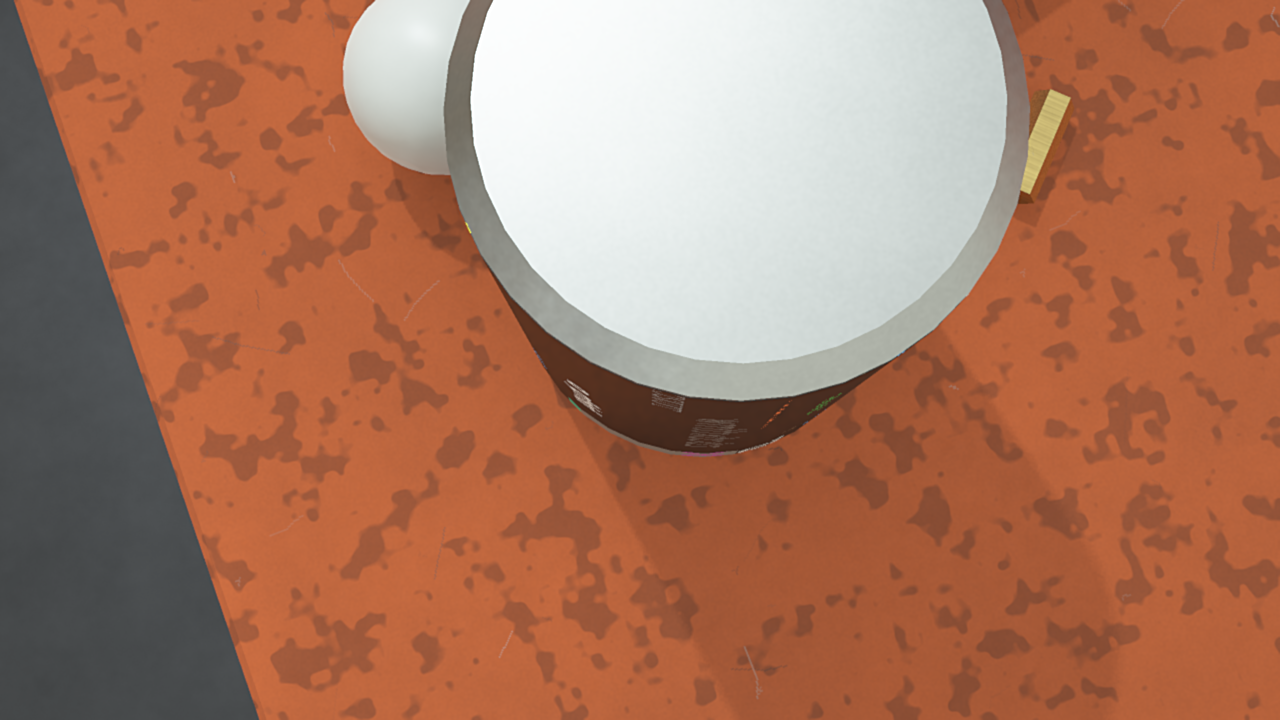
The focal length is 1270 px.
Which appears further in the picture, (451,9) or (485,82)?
(451,9)

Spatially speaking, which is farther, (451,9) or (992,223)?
(451,9)

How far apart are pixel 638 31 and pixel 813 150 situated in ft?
0.086

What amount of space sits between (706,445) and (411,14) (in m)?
0.096

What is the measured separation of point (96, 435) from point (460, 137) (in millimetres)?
1065

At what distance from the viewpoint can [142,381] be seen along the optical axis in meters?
1.123

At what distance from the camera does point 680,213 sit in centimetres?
15.5

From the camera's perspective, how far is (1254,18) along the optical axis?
0.274m

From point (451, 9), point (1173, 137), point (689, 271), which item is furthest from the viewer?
point (1173, 137)

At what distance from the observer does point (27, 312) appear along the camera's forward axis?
113.2 centimetres

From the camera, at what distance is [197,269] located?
266 mm

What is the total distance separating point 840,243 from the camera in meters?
0.154

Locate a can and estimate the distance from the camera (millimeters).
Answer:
(732, 194), 155 millimeters

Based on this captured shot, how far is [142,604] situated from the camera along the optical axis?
1.096 metres

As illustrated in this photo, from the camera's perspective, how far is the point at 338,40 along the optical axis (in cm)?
27.3

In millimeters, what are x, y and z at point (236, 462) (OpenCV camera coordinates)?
(-82, 21, 260)

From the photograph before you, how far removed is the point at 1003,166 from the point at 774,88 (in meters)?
0.030

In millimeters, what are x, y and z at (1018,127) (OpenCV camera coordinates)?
(47, -29, 158)
